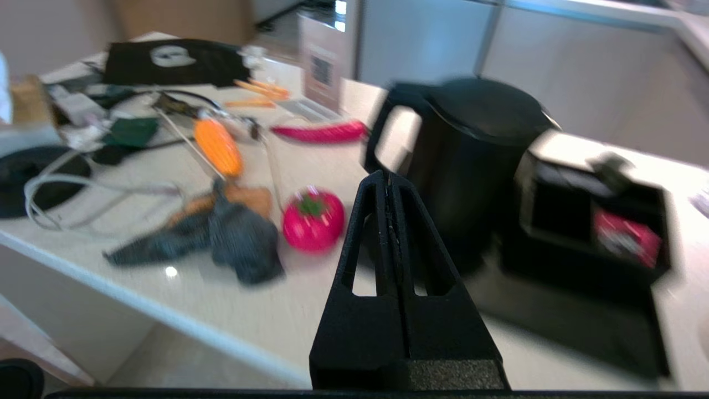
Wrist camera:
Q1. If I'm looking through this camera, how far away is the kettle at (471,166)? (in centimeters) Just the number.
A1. 38.0

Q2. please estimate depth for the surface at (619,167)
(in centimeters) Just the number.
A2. 42.9

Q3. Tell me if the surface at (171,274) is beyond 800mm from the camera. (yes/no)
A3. No

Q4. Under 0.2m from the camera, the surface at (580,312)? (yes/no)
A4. No

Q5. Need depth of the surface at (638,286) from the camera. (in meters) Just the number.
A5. 0.410

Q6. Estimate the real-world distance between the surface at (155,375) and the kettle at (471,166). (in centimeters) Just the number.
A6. 111.6

